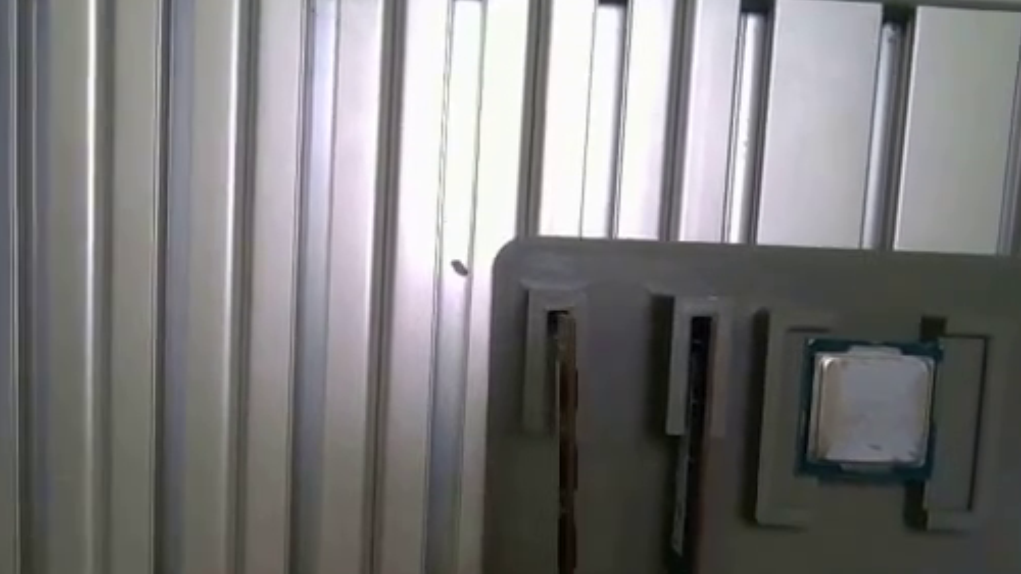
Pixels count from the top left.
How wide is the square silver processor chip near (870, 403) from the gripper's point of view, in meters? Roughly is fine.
0.03 metres.
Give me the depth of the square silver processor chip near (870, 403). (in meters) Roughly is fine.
0.21 metres.
